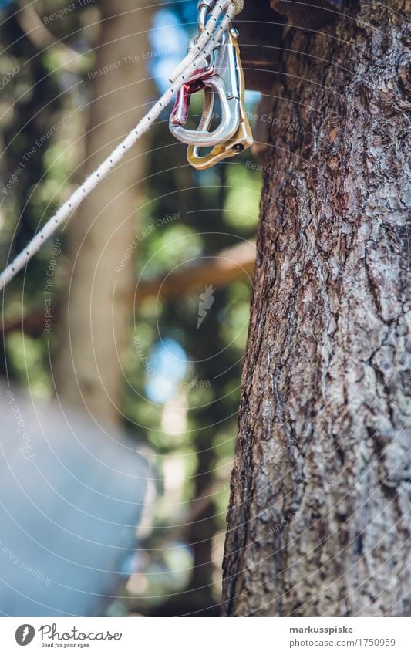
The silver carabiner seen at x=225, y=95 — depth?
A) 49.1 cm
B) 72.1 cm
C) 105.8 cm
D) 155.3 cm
B

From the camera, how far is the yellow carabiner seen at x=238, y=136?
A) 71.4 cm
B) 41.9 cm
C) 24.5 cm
A

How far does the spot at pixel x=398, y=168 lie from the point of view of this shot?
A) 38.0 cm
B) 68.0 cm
B

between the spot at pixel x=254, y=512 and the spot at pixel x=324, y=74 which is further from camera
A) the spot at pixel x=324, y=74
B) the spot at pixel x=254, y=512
A

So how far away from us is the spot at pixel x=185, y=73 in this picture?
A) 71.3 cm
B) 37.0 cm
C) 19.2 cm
A

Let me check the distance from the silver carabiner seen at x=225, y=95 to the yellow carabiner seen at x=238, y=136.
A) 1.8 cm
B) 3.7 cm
B

